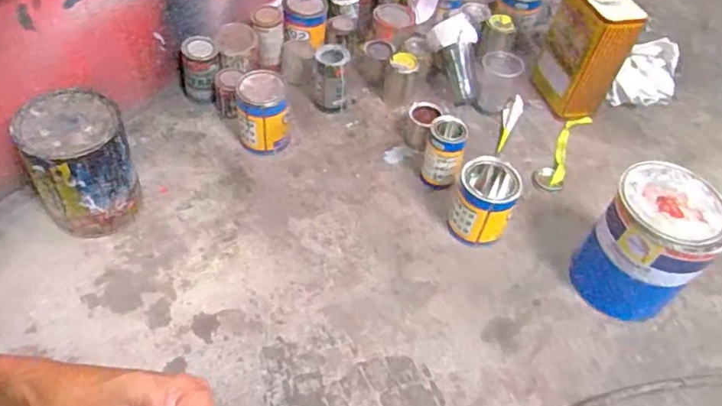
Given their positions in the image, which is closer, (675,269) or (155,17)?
(675,269)

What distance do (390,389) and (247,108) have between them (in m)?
0.572

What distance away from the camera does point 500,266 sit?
0.998 meters

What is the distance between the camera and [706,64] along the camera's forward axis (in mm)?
1497

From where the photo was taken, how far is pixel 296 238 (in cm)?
99.7

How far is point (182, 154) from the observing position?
3.612 ft

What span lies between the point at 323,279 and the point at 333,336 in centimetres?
10.7

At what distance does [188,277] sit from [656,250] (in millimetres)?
727

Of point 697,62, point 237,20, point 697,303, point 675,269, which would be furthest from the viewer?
point 697,62

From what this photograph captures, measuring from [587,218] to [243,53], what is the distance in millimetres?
766

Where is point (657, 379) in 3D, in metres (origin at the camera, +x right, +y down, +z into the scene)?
(0.459, 0.275, 0.882)

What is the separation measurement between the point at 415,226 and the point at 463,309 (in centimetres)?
17.9

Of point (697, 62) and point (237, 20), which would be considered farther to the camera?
point (697, 62)

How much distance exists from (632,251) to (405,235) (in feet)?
1.197

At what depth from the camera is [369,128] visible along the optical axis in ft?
3.911

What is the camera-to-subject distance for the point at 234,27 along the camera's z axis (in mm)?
1185

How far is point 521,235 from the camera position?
1041mm

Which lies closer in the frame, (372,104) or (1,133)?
(1,133)

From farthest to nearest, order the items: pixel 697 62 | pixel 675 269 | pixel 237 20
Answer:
pixel 697 62 > pixel 237 20 > pixel 675 269

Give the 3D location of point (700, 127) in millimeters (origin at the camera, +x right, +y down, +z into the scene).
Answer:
(736, -164, 1251)

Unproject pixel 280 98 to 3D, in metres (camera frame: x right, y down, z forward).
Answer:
(-0.155, -0.200, 1.053)

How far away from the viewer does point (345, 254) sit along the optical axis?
983 mm

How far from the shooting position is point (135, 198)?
3.124ft
